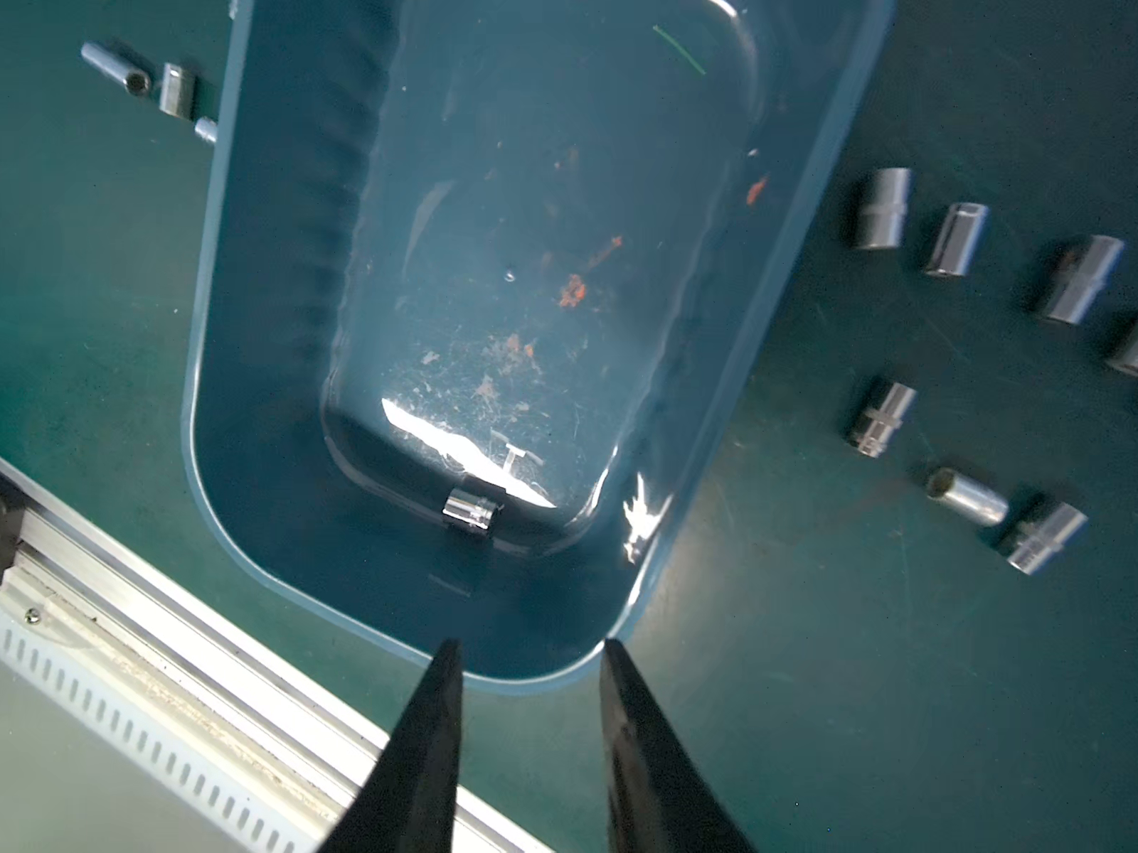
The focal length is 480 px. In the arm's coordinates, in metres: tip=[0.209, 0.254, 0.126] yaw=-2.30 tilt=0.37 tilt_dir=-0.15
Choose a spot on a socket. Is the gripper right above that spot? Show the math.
Socket: at (469, 510)
Going straight down, the gripper lands at: (576, 500)
Gap right in the picture ≈ -0.044 m
Gap up in the picture ≈ -0.005 m
Picture right, in the arm's axes = (cos(yaw), sin(yaw)) = (cos(-2.30), sin(-2.30)) = (-0.666, -0.746)
Picture up, in the arm's axes = (-sin(yaw), cos(yaw)) = (0.746, -0.666)
Move = gap right × picture right + gap up × picture up = -0.044 × (-0.666, -0.746) + (-0.005) × (0.746, -0.666) = (0.026, 0.036) m
Target = tip + move = (0.209, 0.254) + (0.026, 0.036) = (0.235, 0.290) m
Distance to move = √(0.026² + 0.036²) = 0.044 m
Lined up (within 0.02 m)? 0.044 ≥ 0.02, so no
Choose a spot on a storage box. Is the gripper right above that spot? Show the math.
Storage box: at (274, 294)
Going straight down, the gripper lands at: (576, 500)
Gap right in the picture ≈ -0.106 m
Gap up in the picture ≈ 0.078 m
Picture right, in the arm's axes = (cos(yaw), sin(yaw)) = (cos(-2.30), sin(-2.30)) = (-0.666, -0.746)
Picture up, in the arm's axes = (-sin(yaw), cos(yaw)) = (0.746, -0.666)
Move = gap right × picture right + gap up × picture up = -0.106 × (-0.666, -0.746) + 0.078 × (0.746, -0.666) = (0.129, 0.027) m
Target = tip + move = (0.209, 0.254) + (0.129, 0.027) = (0.338, 0.281) m
Distance to move = √(0.129² + 0.027²) = 0.132 m
Lined up (within 0.02 m)? 0.132 ≥ 0.02, so no
